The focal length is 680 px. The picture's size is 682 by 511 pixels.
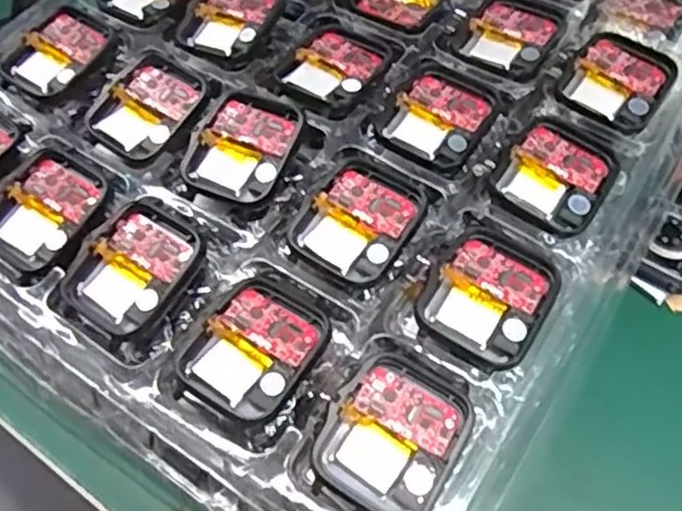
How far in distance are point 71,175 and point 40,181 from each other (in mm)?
12

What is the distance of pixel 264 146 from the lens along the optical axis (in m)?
0.249

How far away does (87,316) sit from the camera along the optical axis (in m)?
0.227

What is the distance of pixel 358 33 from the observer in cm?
28.2

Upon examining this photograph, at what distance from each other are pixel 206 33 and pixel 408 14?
0.286 feet

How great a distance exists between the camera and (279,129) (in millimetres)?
250

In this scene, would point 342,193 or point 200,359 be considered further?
point 342,193

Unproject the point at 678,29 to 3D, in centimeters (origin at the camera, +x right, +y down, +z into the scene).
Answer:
(14.6, -9.8, 28.9)

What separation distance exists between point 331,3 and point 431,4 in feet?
0.143

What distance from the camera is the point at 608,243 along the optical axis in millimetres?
236

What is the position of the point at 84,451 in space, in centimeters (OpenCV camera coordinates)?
(-9.5, 7.3, 25.7)

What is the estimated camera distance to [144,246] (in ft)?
0.763

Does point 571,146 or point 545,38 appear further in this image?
point 545,38

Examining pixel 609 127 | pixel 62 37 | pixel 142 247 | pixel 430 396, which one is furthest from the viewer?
pixel 62 37

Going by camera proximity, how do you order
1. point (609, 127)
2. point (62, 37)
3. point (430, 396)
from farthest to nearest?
point (62, 37), point (609, 127), point (430, 396)

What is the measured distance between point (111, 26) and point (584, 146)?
19.7cm

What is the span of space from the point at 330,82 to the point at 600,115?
4.16 inches

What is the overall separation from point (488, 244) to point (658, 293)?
0.091 meters

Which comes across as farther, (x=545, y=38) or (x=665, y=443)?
(x=545, y=38)

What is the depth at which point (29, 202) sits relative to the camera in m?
0.246

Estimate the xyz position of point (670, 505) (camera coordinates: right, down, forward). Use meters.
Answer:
(0.116, 0.087, 0.242)

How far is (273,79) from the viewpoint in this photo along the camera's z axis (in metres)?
0.265

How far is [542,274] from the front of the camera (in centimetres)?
22.5
